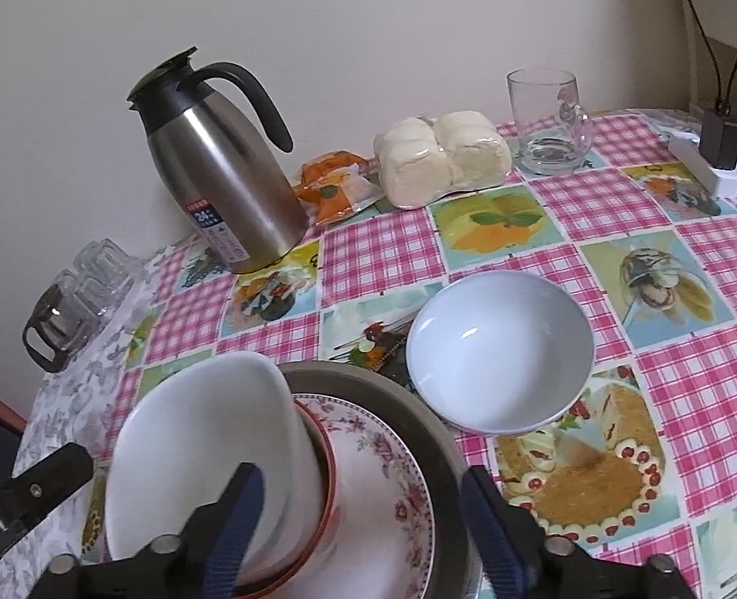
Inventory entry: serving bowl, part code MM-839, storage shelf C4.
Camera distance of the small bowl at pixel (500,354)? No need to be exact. 25cm
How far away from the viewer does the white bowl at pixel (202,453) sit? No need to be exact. 17cm
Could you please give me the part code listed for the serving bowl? The part code listed for the serving bowl is MM-839.
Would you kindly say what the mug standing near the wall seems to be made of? It seems to be made of clear glass.
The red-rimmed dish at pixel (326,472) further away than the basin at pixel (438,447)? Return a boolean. false
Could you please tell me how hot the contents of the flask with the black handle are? Sorry, I can't tell.
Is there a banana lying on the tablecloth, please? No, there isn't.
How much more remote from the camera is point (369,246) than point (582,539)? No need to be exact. 24cm
